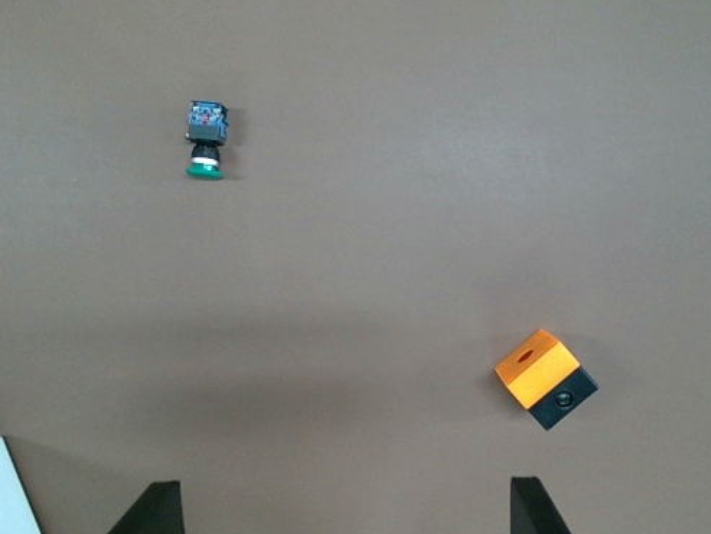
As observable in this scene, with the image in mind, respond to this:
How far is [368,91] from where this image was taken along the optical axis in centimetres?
62.0

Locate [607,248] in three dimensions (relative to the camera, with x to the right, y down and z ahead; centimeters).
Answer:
(28.4, -2.0, 61.4)

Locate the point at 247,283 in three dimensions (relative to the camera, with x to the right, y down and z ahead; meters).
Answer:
(-0.123, 0.019, 0.648)

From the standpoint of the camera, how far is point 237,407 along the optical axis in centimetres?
66.0

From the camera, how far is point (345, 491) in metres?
0.661

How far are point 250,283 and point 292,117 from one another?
19.2 cm

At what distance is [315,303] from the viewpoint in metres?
0.644

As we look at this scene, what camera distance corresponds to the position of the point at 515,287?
625mm

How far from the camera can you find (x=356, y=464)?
0.656 meters

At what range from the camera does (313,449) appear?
0.659 metres

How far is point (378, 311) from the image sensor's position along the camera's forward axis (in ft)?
2.097

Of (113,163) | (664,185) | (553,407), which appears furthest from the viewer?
(113,163)

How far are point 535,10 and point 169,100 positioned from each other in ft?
1.357

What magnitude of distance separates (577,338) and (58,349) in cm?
60.6

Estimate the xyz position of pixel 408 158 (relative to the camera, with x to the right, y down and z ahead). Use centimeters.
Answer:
(6.0, -12.1, 62.3)

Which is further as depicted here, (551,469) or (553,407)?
(551,469)

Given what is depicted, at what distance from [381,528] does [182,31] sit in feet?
2.026

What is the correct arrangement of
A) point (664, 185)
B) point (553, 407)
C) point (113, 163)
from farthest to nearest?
point (113, 163)
point (664, 185)
point (553, 407)

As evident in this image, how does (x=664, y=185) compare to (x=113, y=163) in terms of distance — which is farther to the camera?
(x=113, y=163)

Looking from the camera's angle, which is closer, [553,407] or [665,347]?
[553,407]

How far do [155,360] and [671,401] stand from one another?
605 millimetres

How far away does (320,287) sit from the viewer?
2.106ft
